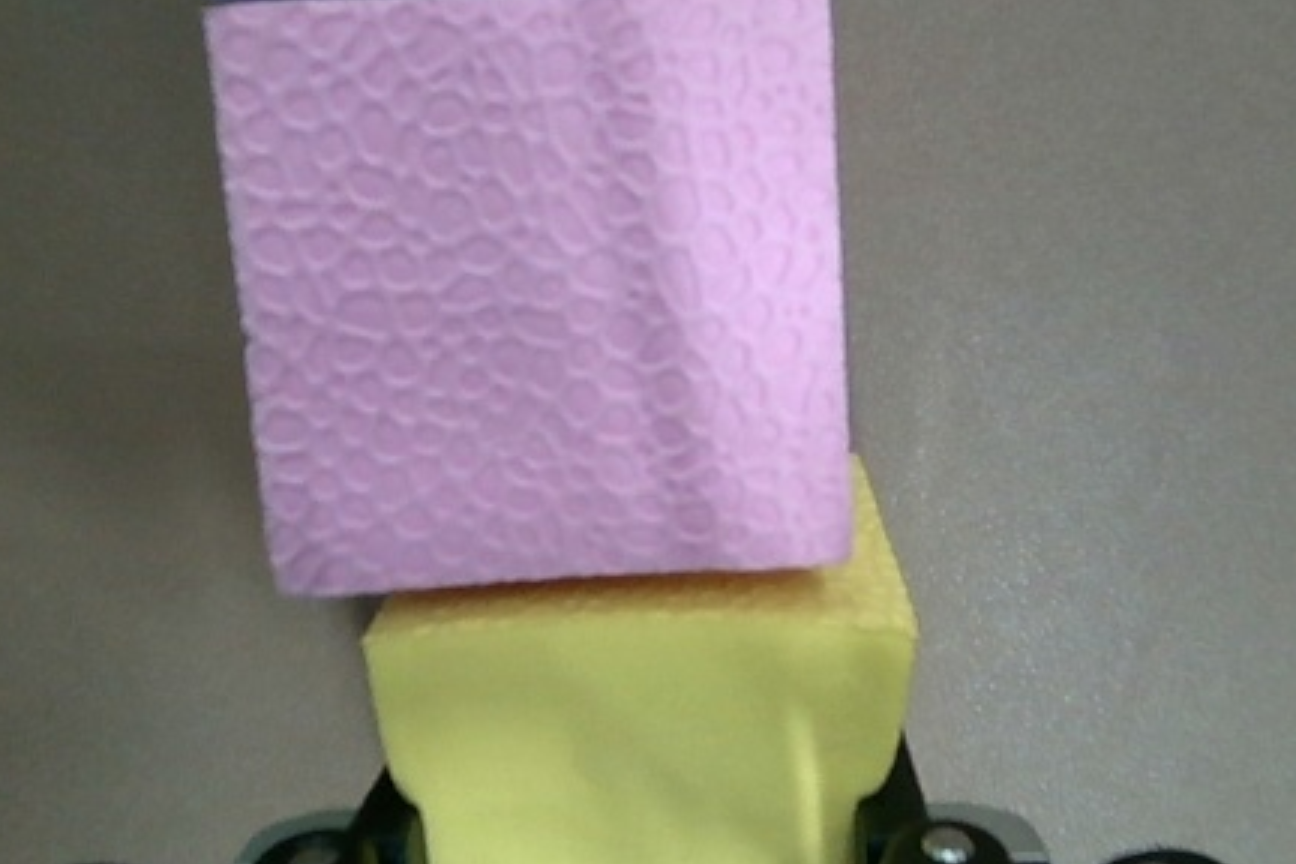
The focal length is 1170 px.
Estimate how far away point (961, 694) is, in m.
0.187
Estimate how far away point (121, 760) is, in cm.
18.1
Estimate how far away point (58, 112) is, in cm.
16.8
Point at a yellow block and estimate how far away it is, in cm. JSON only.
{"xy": [640, 760], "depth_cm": 12.2}
